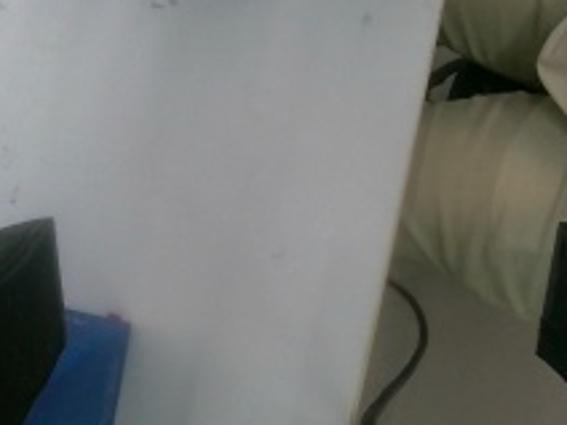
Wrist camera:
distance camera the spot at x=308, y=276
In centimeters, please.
33.2
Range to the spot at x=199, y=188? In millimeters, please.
332
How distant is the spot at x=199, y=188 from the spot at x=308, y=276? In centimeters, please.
8.0
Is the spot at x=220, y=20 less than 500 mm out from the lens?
yes
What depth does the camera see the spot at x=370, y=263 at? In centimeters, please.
33.2
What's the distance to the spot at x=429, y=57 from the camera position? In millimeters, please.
337
